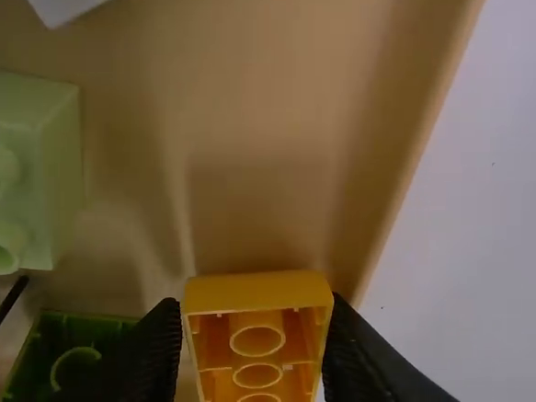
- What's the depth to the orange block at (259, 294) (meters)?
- 0.075 meters
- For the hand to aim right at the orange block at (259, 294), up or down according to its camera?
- Up
